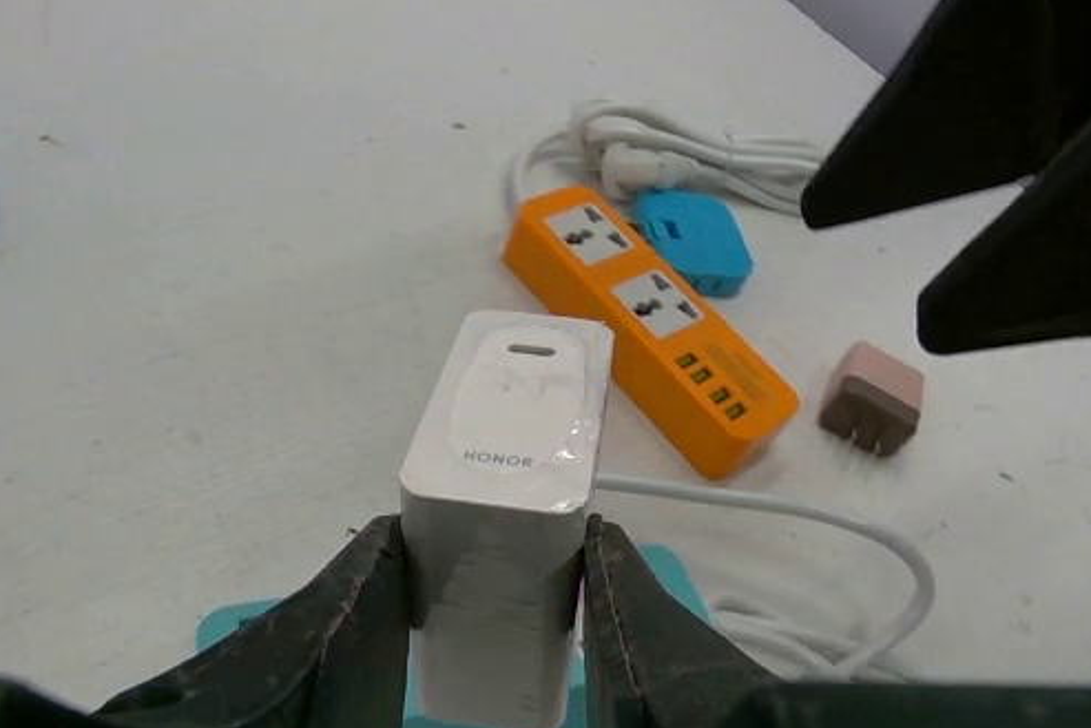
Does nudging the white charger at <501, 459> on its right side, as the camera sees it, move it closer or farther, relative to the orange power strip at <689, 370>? farther
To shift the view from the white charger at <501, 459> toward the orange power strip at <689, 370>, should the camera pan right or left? right
